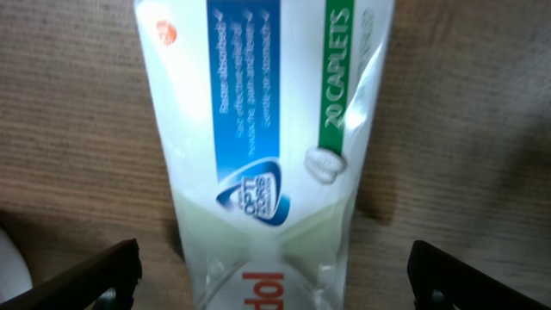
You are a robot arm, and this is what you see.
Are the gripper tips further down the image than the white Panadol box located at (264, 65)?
yes

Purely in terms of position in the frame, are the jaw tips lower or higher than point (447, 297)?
higher

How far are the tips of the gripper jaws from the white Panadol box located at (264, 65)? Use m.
0.064

